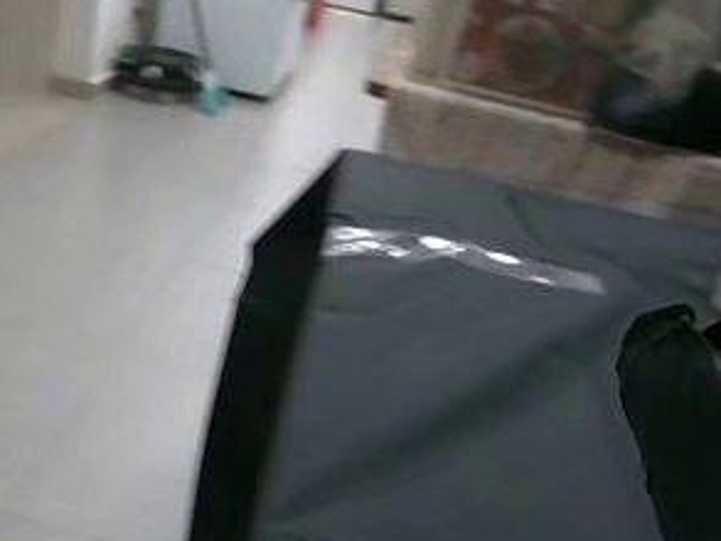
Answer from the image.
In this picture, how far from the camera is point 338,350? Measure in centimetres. It's roughly 49.0 cm from the lens.
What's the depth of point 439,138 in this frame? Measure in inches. Roughly 47.1 in.
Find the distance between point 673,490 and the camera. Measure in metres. 0.100 m or so.
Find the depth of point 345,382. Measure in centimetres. 45.9 cm or so.
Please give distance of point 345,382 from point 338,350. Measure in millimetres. Roughly 33 mm.
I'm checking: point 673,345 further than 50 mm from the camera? Yes
